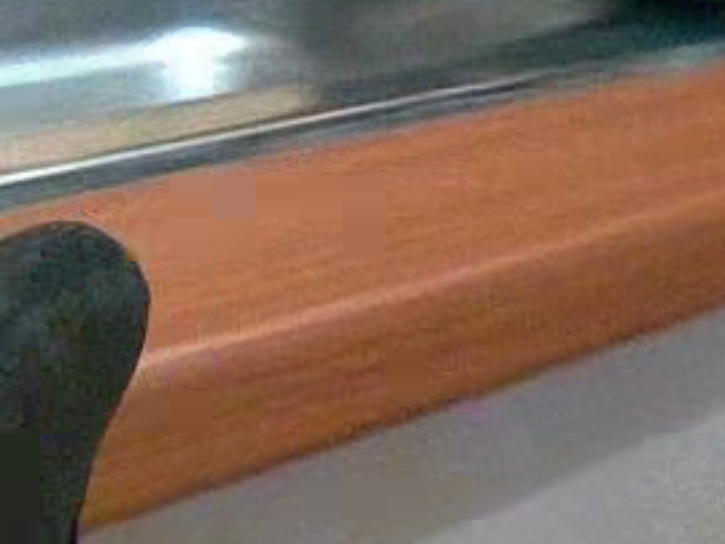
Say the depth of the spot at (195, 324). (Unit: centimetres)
21.5 centimetres.
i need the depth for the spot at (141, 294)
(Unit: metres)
0.103 metres.
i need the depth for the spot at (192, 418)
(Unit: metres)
0.210 metres.
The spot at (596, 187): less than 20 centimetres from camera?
Nope.
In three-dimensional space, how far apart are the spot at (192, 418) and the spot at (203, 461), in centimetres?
1.0 centimetres.
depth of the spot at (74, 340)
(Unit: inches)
3.4 inches.
